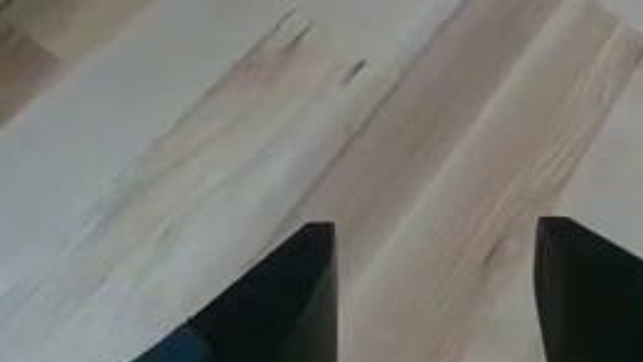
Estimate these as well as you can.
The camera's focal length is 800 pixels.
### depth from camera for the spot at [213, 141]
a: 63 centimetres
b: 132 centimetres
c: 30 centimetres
c

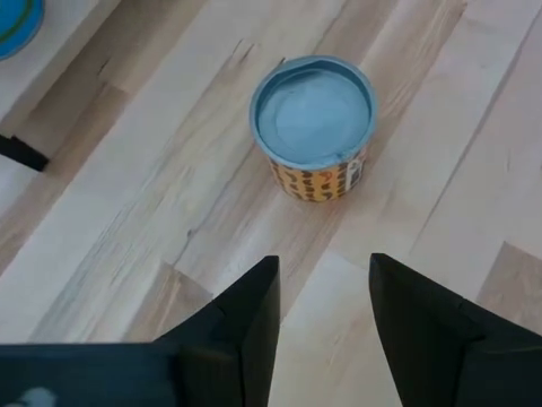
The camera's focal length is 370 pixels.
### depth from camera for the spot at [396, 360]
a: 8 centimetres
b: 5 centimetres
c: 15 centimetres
a

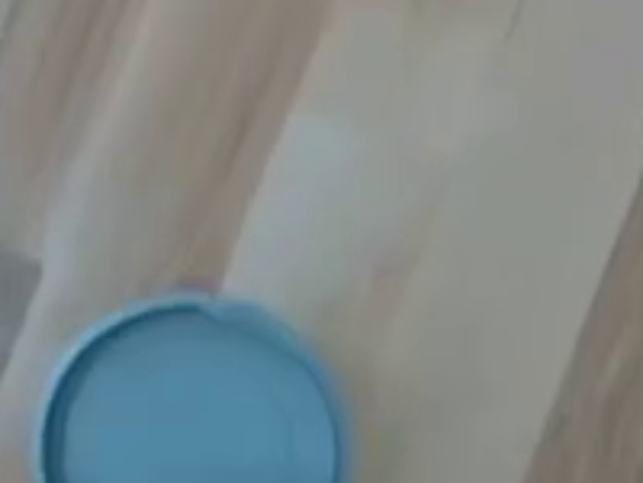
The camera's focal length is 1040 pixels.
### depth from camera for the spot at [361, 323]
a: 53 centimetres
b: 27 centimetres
b

